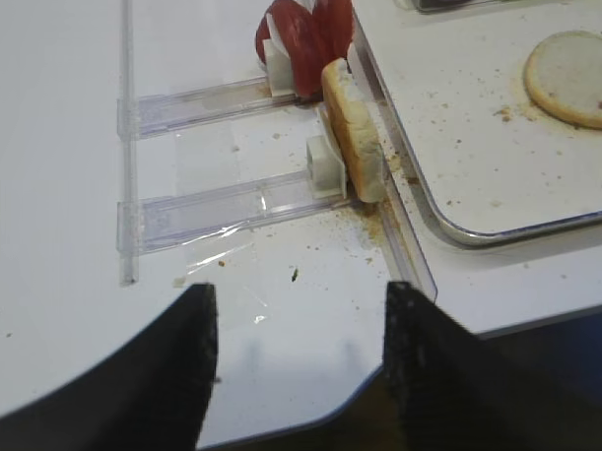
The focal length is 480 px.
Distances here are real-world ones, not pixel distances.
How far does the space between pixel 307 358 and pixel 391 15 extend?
0.303 metres

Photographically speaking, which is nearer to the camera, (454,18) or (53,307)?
(53,307)

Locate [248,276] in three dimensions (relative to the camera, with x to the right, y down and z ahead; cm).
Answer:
(-3.3, 3.2, 30.4)

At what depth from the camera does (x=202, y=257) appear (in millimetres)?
312

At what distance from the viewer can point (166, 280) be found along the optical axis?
0.306 metres

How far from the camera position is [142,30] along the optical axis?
43.5cm

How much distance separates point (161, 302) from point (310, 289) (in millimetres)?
92

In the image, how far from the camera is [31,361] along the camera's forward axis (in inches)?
11.26

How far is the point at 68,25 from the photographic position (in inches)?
17.61

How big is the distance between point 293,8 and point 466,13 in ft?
0.536

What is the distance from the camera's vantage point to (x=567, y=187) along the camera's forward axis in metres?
0.316

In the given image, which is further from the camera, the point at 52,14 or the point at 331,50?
the point at 52,14

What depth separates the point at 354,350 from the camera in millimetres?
276

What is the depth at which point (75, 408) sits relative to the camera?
67 mm

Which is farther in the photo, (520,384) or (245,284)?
(245,284)

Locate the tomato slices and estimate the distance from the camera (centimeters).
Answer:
(311, 32), 33.7 centimeters

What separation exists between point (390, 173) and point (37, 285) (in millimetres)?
243

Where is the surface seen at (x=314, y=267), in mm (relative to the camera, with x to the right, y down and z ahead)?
(9, 26, 304)
